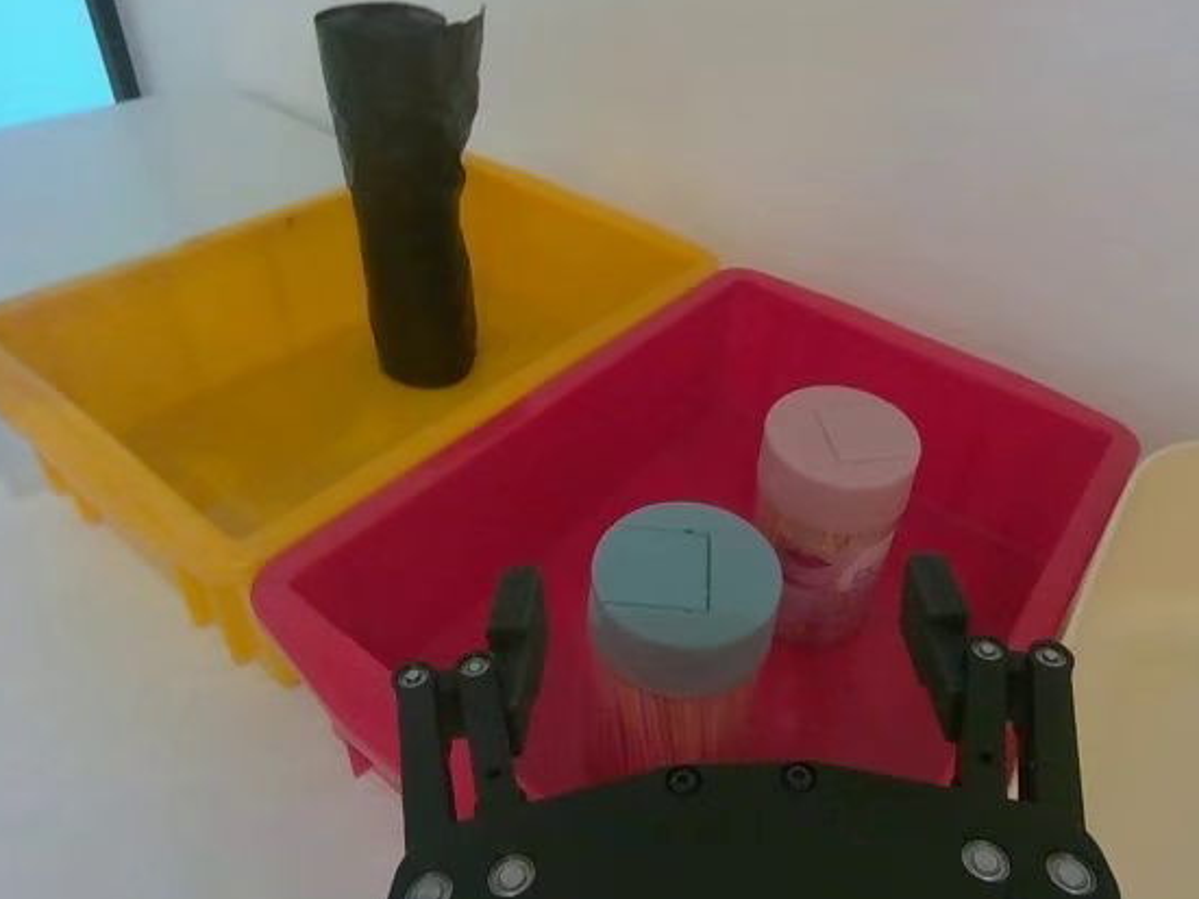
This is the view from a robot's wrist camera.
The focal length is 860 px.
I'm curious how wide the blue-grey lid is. Approximately 4.6cm.
